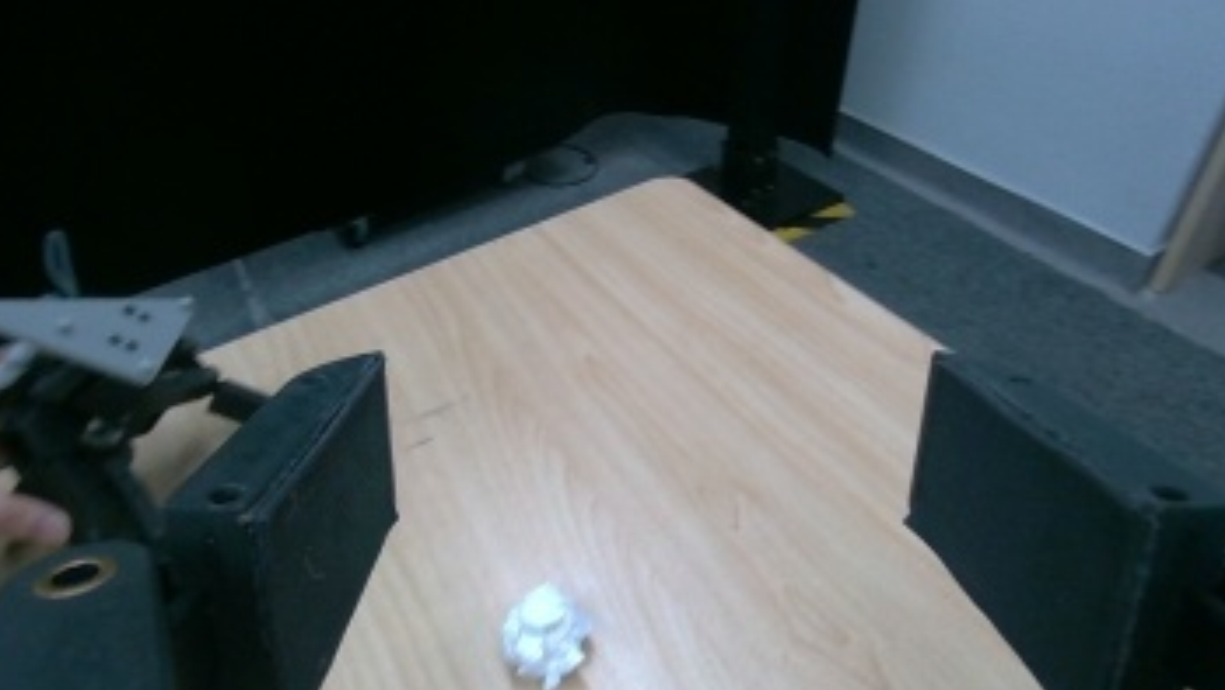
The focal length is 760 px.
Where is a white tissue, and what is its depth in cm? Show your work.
Pixel: (547, 628)
Opposite edges: (513, 606), (575, 668)
Size in the image = √((575 - 513)² + (668 - 606)²) = 88 px
Real size ≈ 3.7 cm
Depth = focal length × real size / size in the image = 760 × 3.7 / 88 = 32.0 cm
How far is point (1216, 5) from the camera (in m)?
1.146
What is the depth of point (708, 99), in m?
1.982
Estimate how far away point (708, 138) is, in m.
1.967
